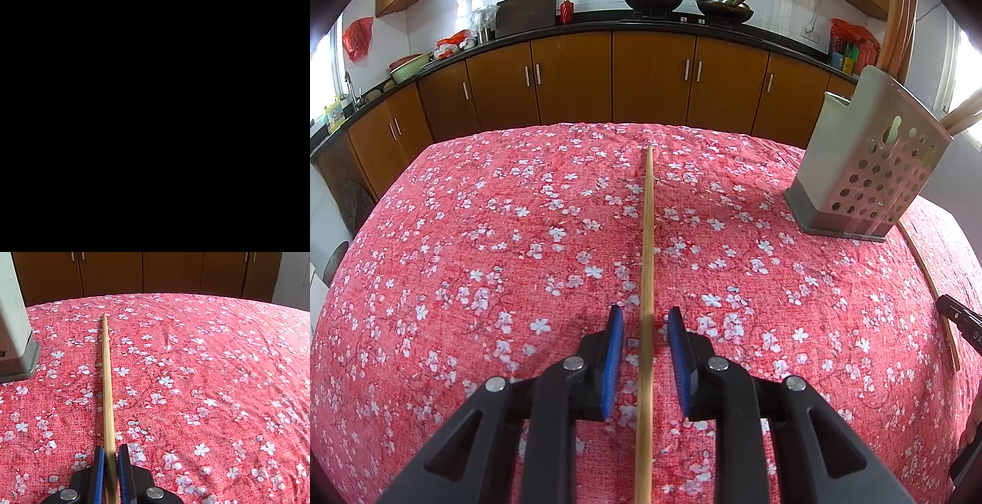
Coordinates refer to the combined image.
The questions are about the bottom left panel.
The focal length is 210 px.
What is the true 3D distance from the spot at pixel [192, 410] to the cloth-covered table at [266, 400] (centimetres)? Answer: About 7.5 cm
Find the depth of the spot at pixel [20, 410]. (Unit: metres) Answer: About 0.138 m
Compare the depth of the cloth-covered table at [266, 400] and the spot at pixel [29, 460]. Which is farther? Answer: The cloth-covered table at [266, 400]
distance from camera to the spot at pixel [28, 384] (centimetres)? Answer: About 15.9 cm
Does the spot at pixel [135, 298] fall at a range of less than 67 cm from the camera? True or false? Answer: True
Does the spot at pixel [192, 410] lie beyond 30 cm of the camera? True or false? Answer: False
